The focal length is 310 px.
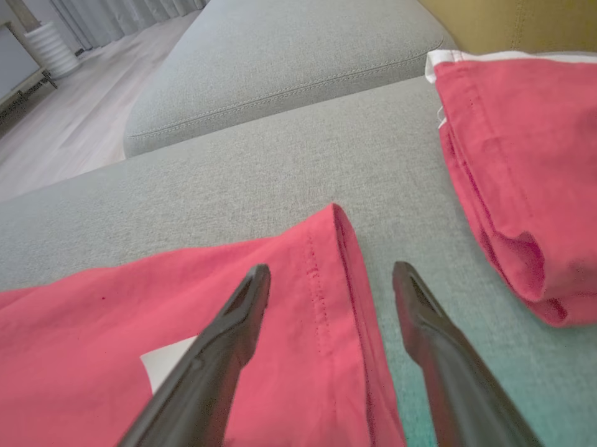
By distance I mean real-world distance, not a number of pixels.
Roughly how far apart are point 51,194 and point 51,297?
21.5 cm

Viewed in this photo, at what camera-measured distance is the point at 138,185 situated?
0.916 feet

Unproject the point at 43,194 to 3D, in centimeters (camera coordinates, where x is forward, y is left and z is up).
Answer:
(34.6, 27.1, 3.0)

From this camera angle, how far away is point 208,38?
62.4 centimetres

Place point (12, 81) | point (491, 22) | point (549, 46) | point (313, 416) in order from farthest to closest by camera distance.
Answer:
point (12, 81) → point (491, 22) → point (549, 46) → point (313, 416)

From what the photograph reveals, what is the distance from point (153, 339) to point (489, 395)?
0.137 metres

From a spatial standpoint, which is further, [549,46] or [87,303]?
[549,46]

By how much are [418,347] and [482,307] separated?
0.066m

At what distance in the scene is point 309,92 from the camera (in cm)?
43.7

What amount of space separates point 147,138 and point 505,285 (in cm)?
51.1

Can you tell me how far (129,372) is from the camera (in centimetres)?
13.4

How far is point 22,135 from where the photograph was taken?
6.466 ft

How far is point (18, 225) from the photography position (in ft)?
0.984

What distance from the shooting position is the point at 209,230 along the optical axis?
0.203 meters

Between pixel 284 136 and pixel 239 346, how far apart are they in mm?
219

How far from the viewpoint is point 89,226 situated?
0.823ft

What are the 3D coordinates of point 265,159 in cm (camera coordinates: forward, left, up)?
(24.6, 2.5, 4.9)

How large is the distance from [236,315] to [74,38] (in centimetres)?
422.8

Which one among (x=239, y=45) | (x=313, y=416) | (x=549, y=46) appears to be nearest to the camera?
(x=313, y=416)

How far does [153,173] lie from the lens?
290 millimetres

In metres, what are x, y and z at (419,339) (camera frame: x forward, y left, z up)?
(0.075, -0.032, -0.030)

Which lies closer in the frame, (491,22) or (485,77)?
(485,77)

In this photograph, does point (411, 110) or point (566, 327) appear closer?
point (566, 327)
